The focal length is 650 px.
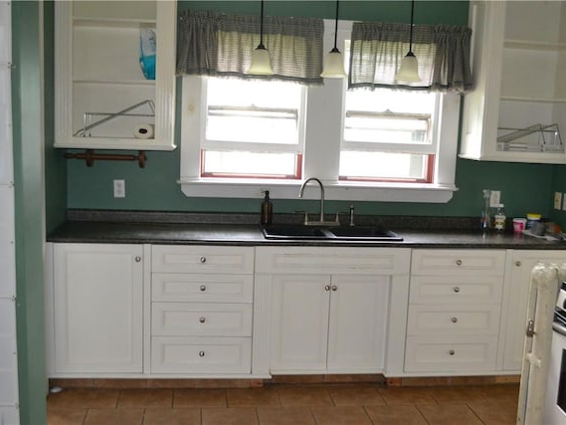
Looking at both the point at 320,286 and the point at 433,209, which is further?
the point at 433,209

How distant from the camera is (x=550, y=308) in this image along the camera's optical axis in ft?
8.79

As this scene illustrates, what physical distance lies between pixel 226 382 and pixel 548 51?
2698 mm

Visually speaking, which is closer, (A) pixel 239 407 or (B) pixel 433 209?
(A) pixel 239 407

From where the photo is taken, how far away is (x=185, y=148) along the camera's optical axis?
3868mm

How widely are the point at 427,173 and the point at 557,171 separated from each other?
0.81 metres

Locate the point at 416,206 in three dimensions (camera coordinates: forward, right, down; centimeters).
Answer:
(414, 84, -4)

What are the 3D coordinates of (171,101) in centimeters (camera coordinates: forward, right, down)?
(355, -61, -61)

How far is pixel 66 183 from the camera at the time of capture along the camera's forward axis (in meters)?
3.84

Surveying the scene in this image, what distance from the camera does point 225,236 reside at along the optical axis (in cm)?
353

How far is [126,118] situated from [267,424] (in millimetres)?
1832

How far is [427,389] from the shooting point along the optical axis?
368cm

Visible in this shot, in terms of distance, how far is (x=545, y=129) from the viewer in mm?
3978

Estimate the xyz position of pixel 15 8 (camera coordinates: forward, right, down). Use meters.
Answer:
(2.26, -0.93, -0.71)

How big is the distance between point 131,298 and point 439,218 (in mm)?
1961

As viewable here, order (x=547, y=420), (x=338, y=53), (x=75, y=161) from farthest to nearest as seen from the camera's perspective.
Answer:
(x=75, y=161) → (x=338, y=53) → (x=547, y=420)

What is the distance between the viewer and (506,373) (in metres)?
3.74

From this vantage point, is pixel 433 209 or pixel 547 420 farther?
pixel 433 209

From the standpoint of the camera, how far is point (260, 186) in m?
3.93

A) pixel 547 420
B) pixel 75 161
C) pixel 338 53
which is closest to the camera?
pixel 547 420

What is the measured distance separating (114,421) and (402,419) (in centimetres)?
142

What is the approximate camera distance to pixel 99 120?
3649 millimetres

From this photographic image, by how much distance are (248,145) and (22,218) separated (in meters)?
1.80
